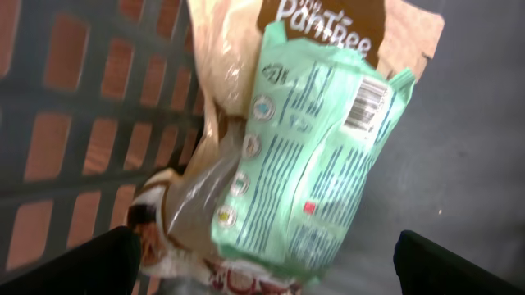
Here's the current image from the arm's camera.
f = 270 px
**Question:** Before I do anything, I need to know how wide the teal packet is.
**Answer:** Roughly 2.5 inches.

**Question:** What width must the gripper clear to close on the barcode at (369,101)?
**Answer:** Around 0.5 inches, I'd say.

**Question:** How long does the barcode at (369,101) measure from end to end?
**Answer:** 1.0 inches, roughly.

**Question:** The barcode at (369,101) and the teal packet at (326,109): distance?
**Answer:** ~0.8 inches

